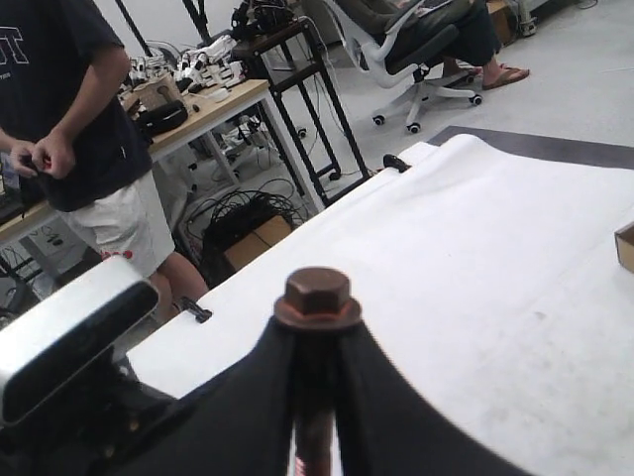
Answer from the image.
- Point (190,203) is how far from the camera? Report lengths in metres.
- Depth: 3.04 m.
- Ranking point (453,34) and point (206,80) by distance from the camera, which comes out farther?
- point (453,34)
- How long would a straight line from point (501,343) to point (571,283) be? Report lengths in metres.
- I'd say 0.10 m.
- Estimate the real-world distance between point (38,170) and point (190,203). Report lengths in metres.
- Looks like 1.82 m.
- Can you estimate how far point (206,80) is from point (470,29)? Report lengths in metres.
- Roughly 1.51 m in a straight line.
- Is point (470,29) set back farther from the camera than point (38,170)? (yes/no)
- Yes.
- Estimate how far from the lens point (571,283) is. Report lengths in metres.
- I'd estimate 0.49 m.
